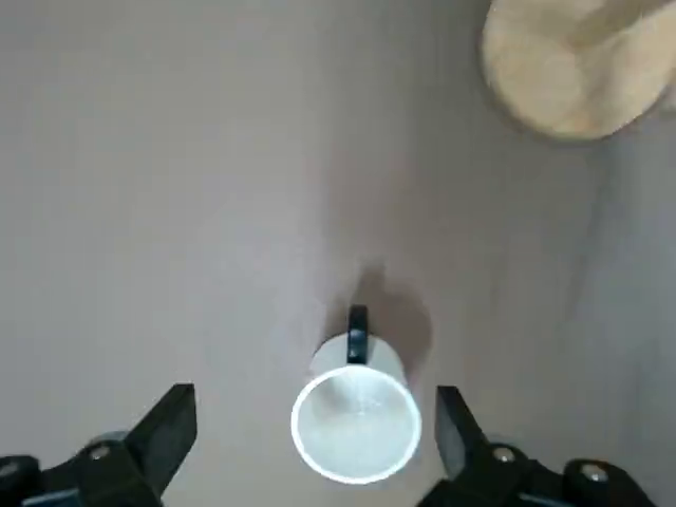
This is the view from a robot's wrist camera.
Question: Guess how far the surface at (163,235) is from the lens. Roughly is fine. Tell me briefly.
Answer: About 357 mm.

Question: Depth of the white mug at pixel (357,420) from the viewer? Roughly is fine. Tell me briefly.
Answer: Roughly 354 mm from the viewpoint.

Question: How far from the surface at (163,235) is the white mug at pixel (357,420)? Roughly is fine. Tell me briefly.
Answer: Best guess: 234 mm.

